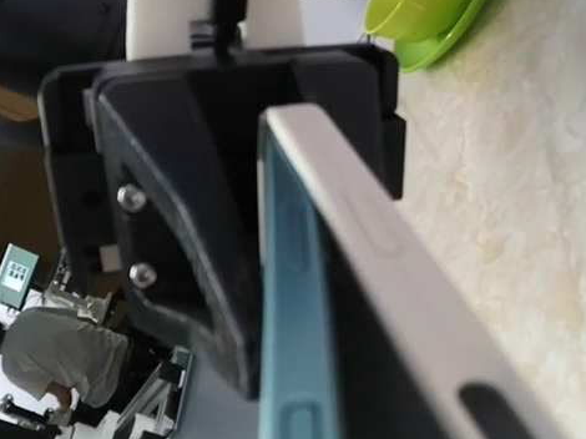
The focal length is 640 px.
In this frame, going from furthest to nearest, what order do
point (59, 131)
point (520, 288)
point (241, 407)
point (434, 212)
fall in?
point (241, 407) > point (434, 212) > point (520, 288) > point (59, 131)

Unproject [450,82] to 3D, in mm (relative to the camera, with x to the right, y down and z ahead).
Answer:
(113, -97, 442)

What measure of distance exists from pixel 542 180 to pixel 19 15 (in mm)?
241

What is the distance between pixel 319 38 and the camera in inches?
29.52

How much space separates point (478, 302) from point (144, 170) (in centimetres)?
22.4

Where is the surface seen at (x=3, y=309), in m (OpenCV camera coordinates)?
(-1.702, 0.533, 3.526)

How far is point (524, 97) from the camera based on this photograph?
1.122 feet

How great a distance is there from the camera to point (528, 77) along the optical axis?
34.6 cm

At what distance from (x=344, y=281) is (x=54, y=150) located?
4.17 inches

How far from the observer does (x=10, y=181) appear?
580.4 centimetres

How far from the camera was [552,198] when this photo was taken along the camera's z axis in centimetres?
28.4

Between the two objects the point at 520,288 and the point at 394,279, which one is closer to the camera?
the point at 394,279

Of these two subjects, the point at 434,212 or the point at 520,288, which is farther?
the point at 434,212

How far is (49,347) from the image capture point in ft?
8.638

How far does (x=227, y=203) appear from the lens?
11.9 centimetres

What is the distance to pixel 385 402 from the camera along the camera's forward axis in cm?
7.7

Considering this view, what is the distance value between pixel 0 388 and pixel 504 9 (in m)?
3.636

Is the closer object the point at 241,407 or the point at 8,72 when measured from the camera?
the point at 8,72

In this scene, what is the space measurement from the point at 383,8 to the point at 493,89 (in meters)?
0.170

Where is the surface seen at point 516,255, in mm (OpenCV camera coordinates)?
(107, 17, 294)

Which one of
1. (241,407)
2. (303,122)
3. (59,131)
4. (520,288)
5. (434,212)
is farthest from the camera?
(241,407)

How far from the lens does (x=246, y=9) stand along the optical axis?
0.581 ft

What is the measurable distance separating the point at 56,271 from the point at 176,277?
368.7 centimetres
